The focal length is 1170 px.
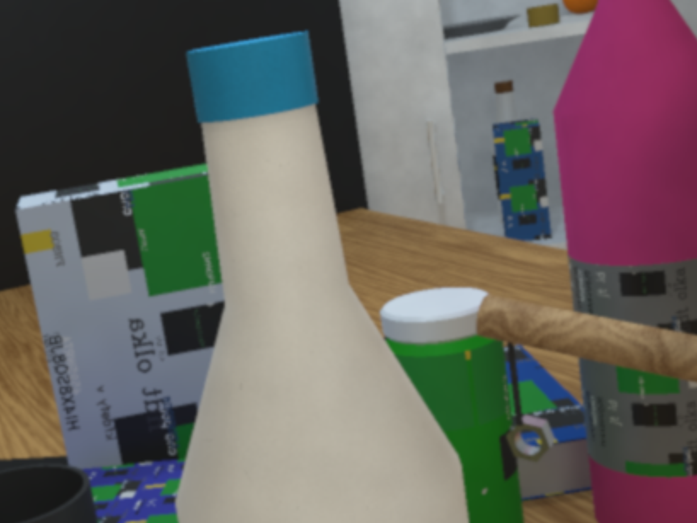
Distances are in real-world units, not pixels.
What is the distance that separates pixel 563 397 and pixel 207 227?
10.17 inches

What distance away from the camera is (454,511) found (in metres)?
0.294

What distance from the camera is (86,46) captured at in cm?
157.7

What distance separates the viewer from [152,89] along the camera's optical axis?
162.5 centimetres

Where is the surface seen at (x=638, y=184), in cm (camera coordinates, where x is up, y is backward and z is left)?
(3.8, -59.6, -14.2)

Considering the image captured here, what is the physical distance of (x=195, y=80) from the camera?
11.03 inches

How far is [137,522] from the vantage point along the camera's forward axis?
668 mm

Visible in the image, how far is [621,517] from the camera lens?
650mm

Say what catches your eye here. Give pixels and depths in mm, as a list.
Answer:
- bottle (656, 259): 603 mm

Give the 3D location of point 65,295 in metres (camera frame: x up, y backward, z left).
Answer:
(-0.022, -0.745, 0.183)

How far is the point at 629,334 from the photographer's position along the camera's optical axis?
1.199ft

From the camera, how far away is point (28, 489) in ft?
2.050
